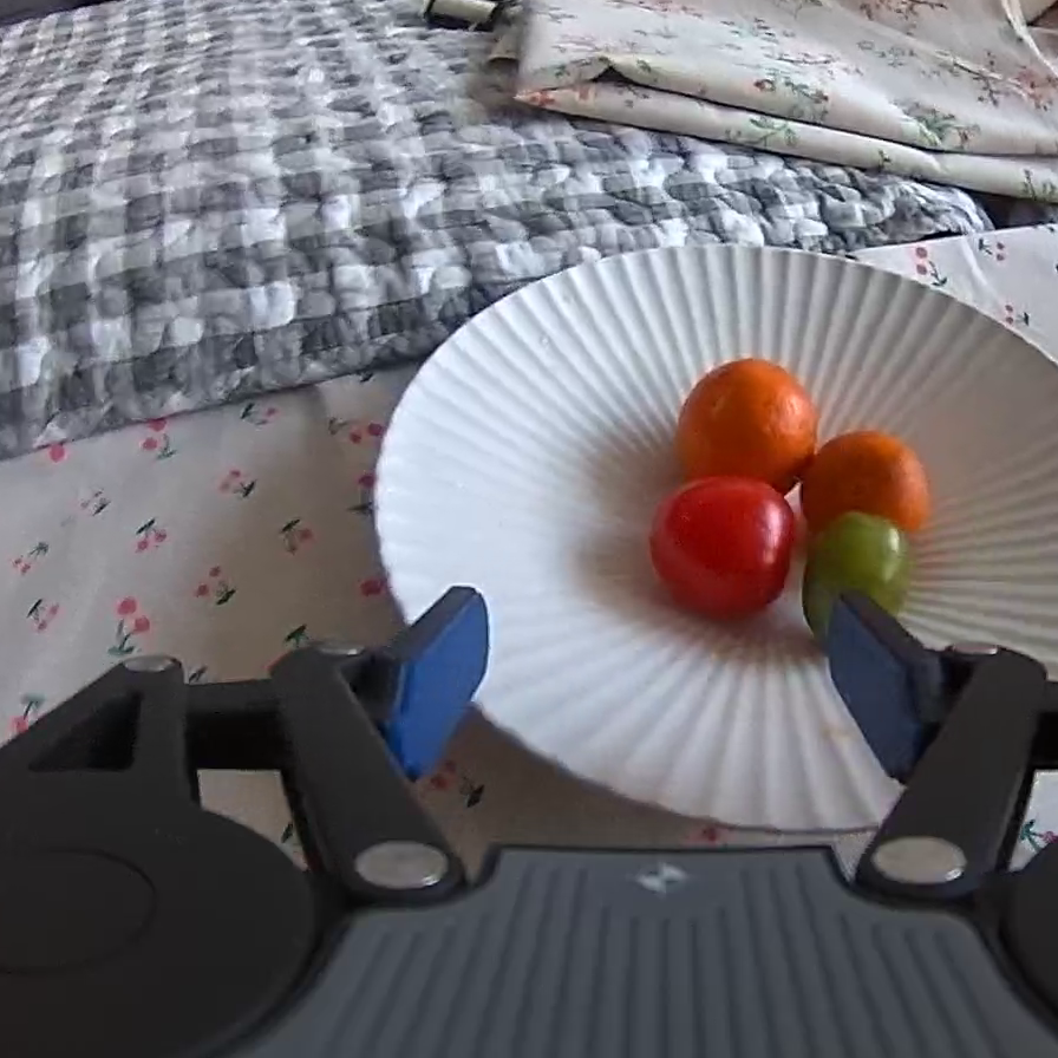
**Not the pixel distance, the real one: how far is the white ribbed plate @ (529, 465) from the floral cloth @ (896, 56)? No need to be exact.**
about 14 in

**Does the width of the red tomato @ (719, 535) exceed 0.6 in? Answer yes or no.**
yes

